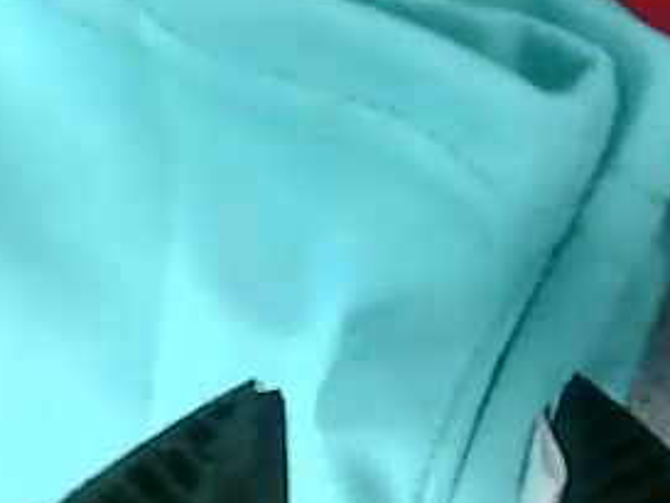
As the crow flies, the surface at (666, 408) to the surface at (128, 494) is 7.2 cm.
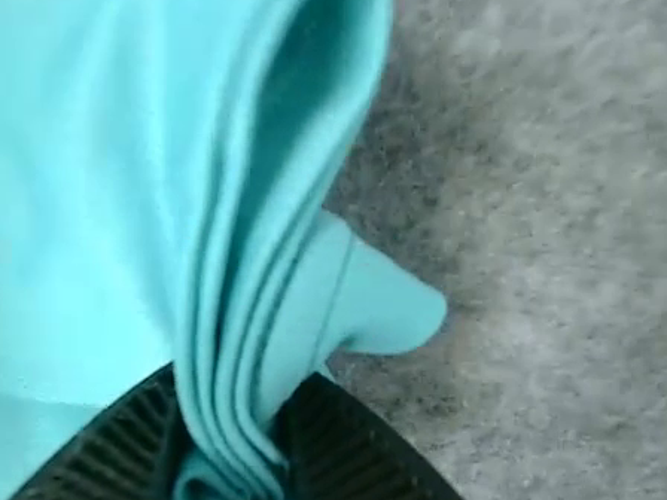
As the crow flies, the surface at (161, 411) to the surface at (514, 76) is 9.2 cm.
